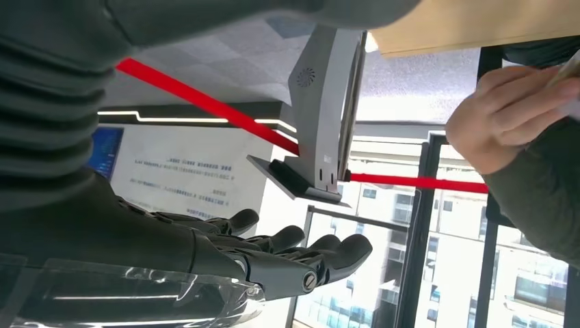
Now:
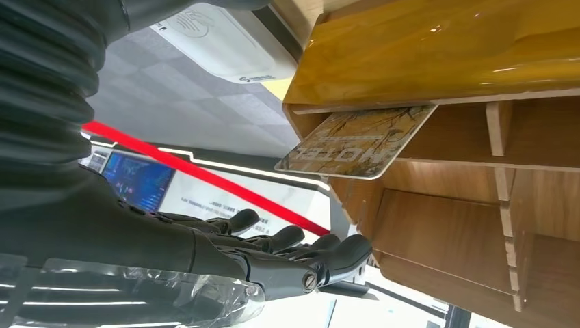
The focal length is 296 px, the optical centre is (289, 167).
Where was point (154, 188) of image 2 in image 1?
[102, 156]
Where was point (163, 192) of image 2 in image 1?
[113, 158]
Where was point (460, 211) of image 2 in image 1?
out of view
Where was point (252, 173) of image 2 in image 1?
[207, 122]
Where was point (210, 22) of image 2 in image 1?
out of view
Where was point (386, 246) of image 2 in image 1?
out of view
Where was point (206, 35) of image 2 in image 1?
out of view
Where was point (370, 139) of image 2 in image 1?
out of view
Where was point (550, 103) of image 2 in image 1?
out of view
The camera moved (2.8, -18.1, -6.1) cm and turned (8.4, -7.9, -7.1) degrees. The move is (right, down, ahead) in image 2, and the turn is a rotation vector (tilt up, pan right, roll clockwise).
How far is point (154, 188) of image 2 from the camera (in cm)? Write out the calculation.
Match in image 1: (102, 156)
Lens distortion: small
With the camera's turn undone = (102, 156) rotated by (-8.4, 7.9, 7.1) degrees = (155, 180)
Shift in y = 180 − 188 = -8 px, too small to triangulate
Depth by eye ≈ 534.7 cm
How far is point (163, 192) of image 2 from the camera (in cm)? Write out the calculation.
Match in image 1: (113, 158)
Lens distortion: small
With the camera's turn undone = (113, 158) rotated by (-8.4, 7.9, 7.1) degrees = (164, 183)
Shift in y = 183 − 192 = -9 px, too small to triangulate
Depth by eye ≈ 534.8 cm
